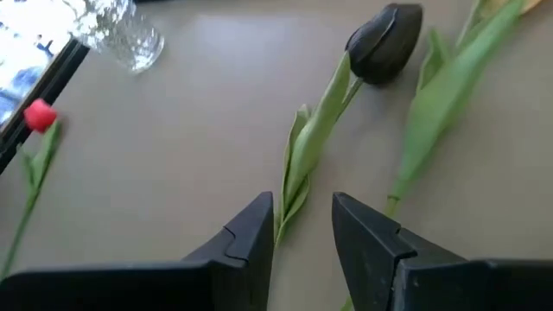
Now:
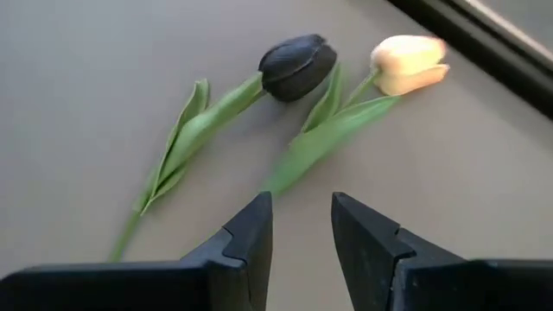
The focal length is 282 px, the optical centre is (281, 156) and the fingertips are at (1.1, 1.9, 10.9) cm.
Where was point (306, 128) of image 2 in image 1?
[421, 87]
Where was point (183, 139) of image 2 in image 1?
[296, 153]
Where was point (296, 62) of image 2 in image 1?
[380, 29]
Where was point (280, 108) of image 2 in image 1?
[385, 94]
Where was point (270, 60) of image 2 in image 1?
[354, 40]
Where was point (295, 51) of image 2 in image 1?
[376, 21]
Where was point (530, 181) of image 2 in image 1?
out of view
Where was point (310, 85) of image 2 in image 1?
[405, 49]
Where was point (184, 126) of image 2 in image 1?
[295, 143]
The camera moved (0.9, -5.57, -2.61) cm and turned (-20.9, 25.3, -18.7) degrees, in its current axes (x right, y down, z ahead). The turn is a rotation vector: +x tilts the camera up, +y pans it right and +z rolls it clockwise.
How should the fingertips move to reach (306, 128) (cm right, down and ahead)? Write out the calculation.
Match in image 1: (421, 87)
Lens distortion: small
Corrected for the turn = (421, 87) rotated by (20.9, -25.3, 18.7) degrees = (327, 13)
Shift in y = 13 - 128 = -115 px
Pixels from centre = 13 - 156 = -143 px
Depth = (focal length × move down - pixels from centre × move ahead) / shift = (282 × (-5.57) - (-143) × (-2.61)) / (-115) = (-1570.74 - 373.23) / (-115) = -1943.97 / (-115) = 16.9 cm
Right of the camera = (x - centre x) × depth / focal length = (306 - 281) × 16.9 / 282 = 1.5 cm
Down from the camera = (y - centre y) × depth / focal length = (128 - 156) × 16.9 / 282 = -1.7 cm
Offset = (right, down, depth) - fingertips = (1.5, -1.7, 16.9) - (1.1, 1.9, 10.9) = (0.4, -3.6, 6.0) cm
Is that point where the fingertips would close? no
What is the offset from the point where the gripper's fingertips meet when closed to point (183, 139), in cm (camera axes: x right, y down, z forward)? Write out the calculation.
Match in image 1: (296, 153)
Lens distortion: small
Corrected for the turn = (296, 153) rotated by (20.9, -25.3, 18.7) degrees = (182, 24)
Shift in y = 24 - 139 = -115 px
Pixels from centre = 24 - 156 = -132 px
Depth = (focal length × move down - pixels from centre × move ahead) / shift = (282 × (-5.57) - (-132) × (-2.61)) / (-115) = (-1570.74 - 344.52) / (-115) = -1915.26 / (-115) = 16.7 cm
Right of the camera = (x - centre x) × depth / focal length = (183 - 281) × 16.7 / 282 = -5.8 cm
Down from the camera = (y - centre y) × depth / focal length = (139 - 156) × 16.7 / 282 = -1.0 cm
Offset = (right, down, depth) - fingertips = (-5.8, -1.0, 16.7) - (1.1, 1.9, 10.9) = (-6.9, -2.9, 5.8) cm
Is that point where the fingertips would close? no
